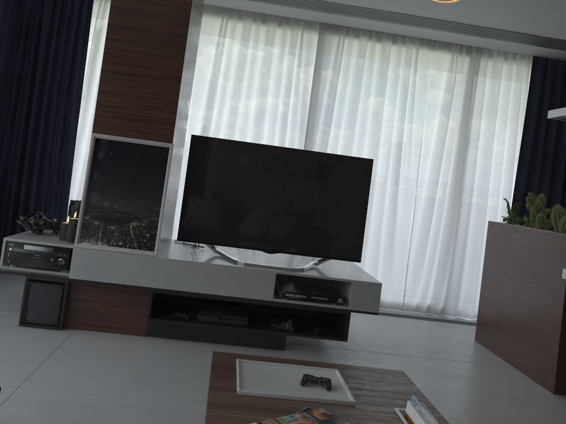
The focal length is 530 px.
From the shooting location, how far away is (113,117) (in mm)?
3207

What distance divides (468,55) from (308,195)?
8.38 feet

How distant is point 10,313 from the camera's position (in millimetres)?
3416

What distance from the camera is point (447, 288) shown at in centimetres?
507

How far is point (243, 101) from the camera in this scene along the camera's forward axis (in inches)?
188

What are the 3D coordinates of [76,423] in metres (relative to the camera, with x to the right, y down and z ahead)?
(-0.82, 0.84, 2.18)

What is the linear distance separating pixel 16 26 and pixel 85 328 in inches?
111

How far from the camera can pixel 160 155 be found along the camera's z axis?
324 cm

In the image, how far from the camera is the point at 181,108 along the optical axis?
3.47 meters

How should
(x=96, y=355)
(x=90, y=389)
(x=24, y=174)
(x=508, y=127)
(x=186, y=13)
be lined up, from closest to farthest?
(x=90, y=389) → (x=96, y=355) → (x=186, y=13) → (x=24, y=174) → (x=508, y=127)

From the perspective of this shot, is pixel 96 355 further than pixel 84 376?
Yes

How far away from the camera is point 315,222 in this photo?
3531 millimetres

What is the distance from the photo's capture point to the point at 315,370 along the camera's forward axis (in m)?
2.13

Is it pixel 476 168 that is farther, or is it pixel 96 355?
pixel 476 168

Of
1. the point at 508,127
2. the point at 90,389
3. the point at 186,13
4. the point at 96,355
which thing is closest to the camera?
the point at 90,389

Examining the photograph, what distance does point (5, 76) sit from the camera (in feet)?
14.6

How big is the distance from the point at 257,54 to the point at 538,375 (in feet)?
11.0

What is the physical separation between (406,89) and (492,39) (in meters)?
0.84

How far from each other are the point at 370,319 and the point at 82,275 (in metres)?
2.44

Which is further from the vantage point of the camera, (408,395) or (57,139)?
(57,139)

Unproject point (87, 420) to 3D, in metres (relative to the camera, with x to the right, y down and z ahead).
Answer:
(-0.79, 0.84, 2.21)

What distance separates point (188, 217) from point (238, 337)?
0.82 meters

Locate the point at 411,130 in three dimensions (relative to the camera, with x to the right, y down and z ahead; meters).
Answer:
(1.21, -0.77, 4.89)
